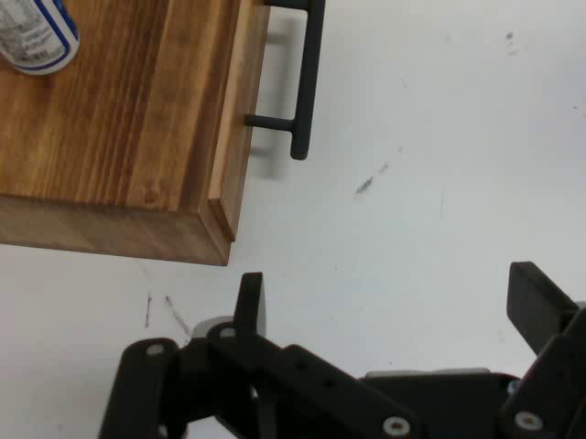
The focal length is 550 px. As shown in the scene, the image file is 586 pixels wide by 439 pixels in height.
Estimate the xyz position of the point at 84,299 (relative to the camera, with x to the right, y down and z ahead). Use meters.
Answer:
(-0.175, 0.068, 0.468)

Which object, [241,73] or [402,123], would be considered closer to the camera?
[241,73]

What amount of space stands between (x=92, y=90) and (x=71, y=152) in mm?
48

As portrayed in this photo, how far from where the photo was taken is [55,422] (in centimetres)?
43.6

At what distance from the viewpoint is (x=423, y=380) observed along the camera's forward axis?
116 millimetres

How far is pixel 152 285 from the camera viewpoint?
472 millimetres

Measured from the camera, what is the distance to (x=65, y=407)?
17.32 inches

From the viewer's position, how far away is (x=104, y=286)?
47.1 cm

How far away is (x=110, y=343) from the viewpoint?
0.456 m

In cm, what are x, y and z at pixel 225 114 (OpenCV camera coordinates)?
(-4.7, -7.3, 38.6)

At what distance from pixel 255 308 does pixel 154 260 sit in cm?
34.7

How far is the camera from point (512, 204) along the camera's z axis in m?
0.497

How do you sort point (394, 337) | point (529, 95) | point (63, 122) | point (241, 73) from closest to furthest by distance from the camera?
1. point (63, 122)
2. point (241, 73)
3. point (394, 337)
4. point (529, 95)

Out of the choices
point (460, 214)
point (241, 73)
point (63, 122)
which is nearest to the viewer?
point (63, 122)

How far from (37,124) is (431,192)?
1.066 ft

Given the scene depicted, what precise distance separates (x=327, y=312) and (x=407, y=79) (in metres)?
0.241

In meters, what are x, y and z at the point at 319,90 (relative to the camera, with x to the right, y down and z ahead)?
(0.025, -0.125, 0.535)

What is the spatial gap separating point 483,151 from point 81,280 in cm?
37.6

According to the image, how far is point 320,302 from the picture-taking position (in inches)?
18.45

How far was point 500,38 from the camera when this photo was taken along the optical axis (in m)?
0.554

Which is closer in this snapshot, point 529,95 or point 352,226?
point 352,226

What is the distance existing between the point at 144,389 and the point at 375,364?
1.193ft

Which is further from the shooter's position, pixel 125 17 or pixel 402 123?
pixel 402 123
